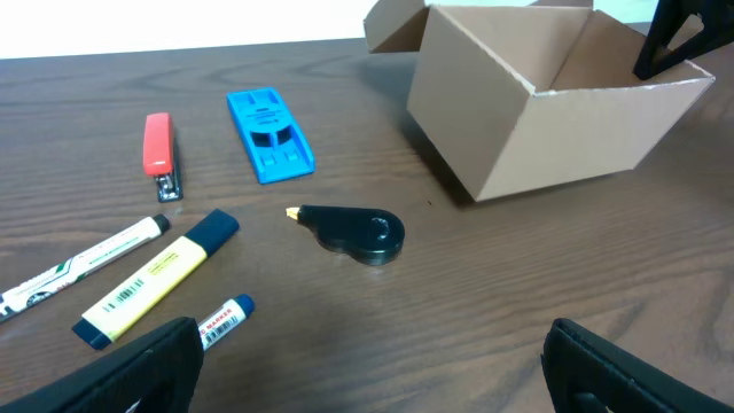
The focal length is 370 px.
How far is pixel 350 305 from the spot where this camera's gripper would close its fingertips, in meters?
0.16

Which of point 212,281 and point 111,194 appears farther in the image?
point 111,194

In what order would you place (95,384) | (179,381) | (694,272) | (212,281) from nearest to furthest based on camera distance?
(95,384)
(179,381)
(212,281)
(694,272)

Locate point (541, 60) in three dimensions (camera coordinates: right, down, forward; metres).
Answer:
(0.180, -0.154, 0.388)

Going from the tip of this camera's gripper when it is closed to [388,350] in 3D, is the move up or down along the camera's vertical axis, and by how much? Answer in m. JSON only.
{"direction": "down", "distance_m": 0.057}

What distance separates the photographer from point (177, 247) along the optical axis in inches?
10.13

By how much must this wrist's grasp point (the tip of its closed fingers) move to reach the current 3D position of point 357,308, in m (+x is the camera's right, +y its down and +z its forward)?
(-0.008, 0.035, 0.160)

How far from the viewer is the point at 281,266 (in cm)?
27.4

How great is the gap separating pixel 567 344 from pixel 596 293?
236 millimetres

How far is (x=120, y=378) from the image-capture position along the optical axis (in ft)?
0.22

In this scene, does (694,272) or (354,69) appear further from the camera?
(354,69)

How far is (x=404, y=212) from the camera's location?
1.065ft

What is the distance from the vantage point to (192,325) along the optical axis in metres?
0.09

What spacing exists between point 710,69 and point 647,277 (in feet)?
1.92

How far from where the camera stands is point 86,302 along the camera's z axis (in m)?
0.24

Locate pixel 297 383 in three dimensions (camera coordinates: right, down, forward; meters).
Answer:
(-0.042, 0.103, 0.216)

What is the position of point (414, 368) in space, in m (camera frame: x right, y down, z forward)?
(0.027, 0.099, 0.228)

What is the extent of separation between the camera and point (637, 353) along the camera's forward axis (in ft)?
0.81

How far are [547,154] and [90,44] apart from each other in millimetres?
577

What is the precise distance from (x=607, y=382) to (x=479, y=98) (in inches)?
8.79

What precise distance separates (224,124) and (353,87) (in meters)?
0.17

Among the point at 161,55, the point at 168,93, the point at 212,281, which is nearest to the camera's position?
the point at 212,281

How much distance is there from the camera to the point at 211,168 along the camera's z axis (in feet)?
1.14

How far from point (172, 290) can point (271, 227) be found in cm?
8.3

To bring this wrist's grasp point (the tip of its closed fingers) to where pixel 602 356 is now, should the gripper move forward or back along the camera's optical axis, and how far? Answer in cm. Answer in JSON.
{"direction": "back", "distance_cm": 2.2}

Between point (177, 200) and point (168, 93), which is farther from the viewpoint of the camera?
point (168, 93)

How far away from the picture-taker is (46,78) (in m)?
0.44
